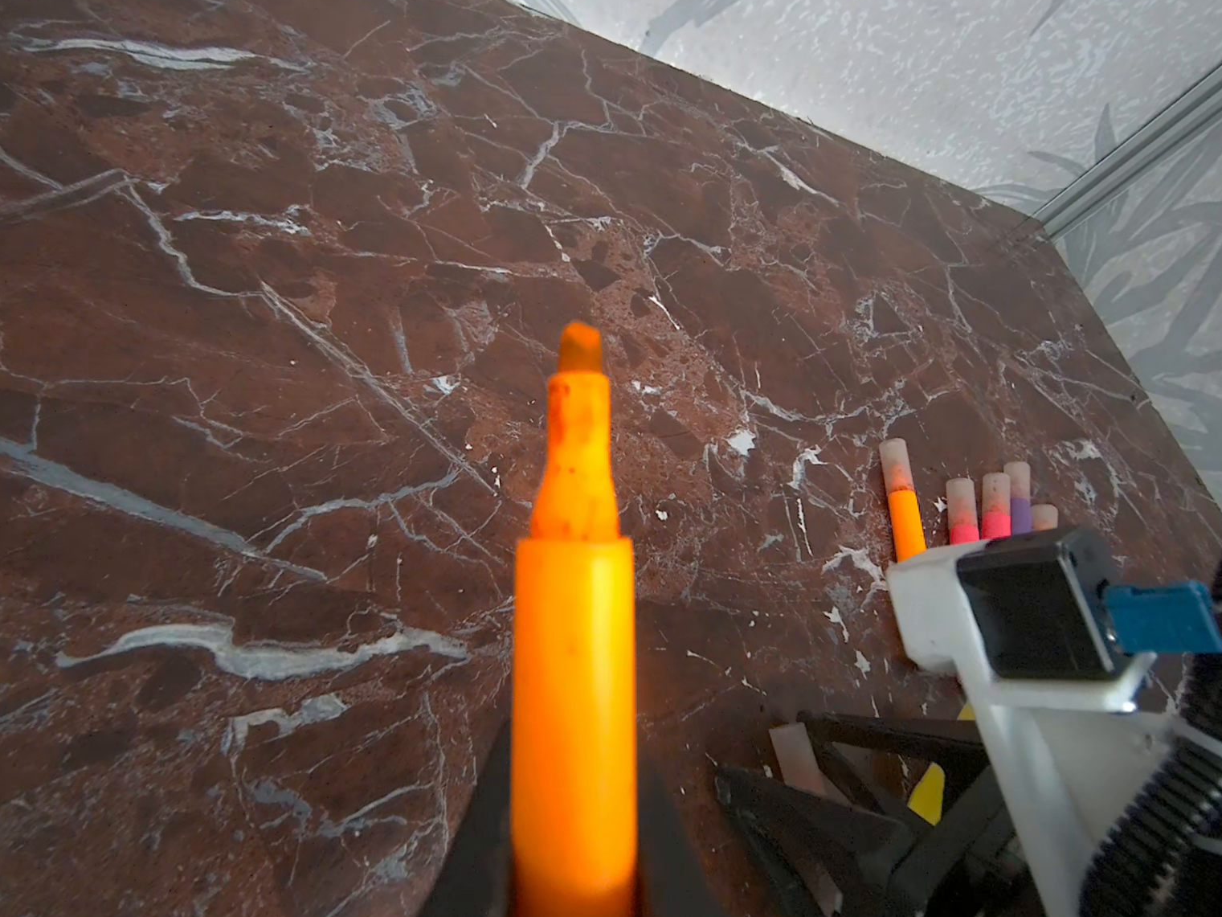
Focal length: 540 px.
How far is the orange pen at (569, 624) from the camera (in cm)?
6.3
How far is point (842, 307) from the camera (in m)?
0.425
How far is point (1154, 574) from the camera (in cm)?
42.3
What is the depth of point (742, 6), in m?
0.499
